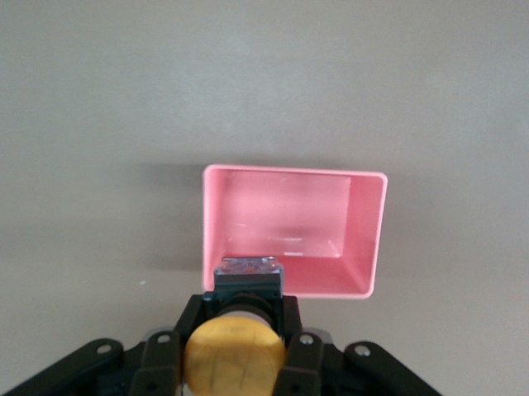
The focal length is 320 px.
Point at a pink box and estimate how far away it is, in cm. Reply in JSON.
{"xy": [364, 239], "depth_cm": 29.0}
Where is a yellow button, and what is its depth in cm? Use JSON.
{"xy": [233, 355], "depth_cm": 11.2}
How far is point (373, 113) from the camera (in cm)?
31.4
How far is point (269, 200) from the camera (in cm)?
32.5
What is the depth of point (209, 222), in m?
0.257
